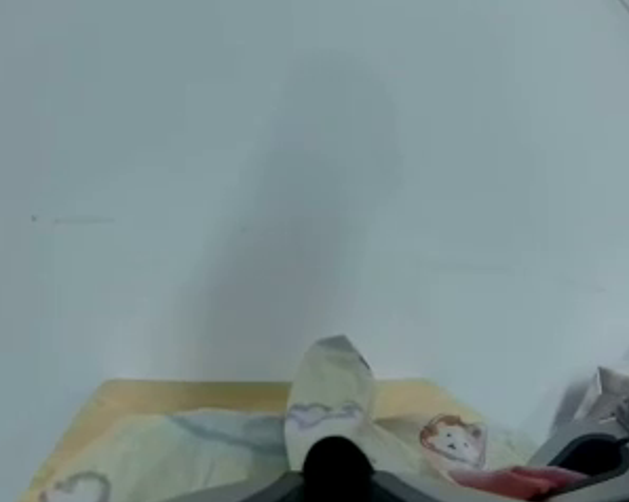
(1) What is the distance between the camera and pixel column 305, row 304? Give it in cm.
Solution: 52.3 cm.
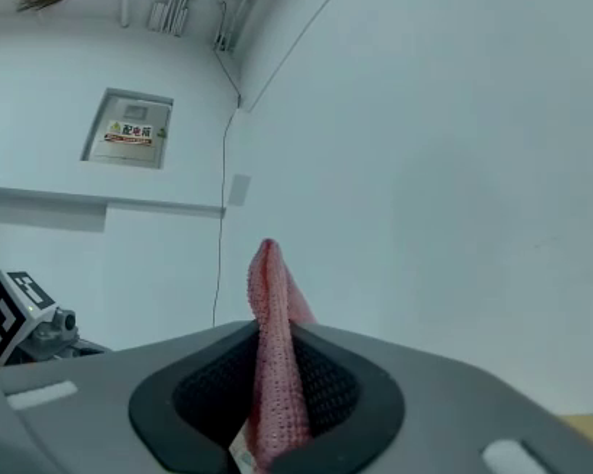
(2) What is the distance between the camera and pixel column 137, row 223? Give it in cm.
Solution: 96.8 cm.
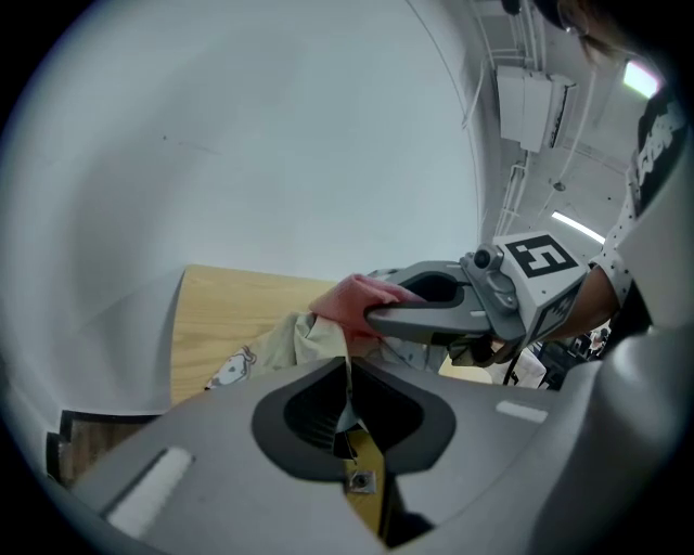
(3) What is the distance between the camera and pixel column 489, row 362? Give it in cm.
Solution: 11.3 cm.
